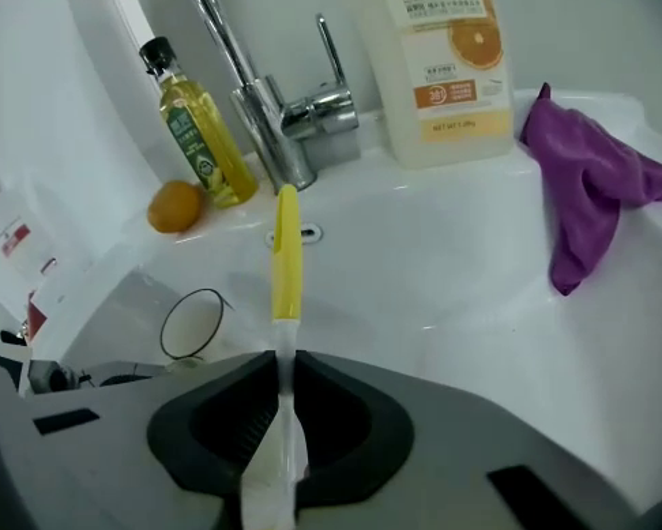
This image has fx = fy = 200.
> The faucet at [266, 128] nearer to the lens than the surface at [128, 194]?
Yep
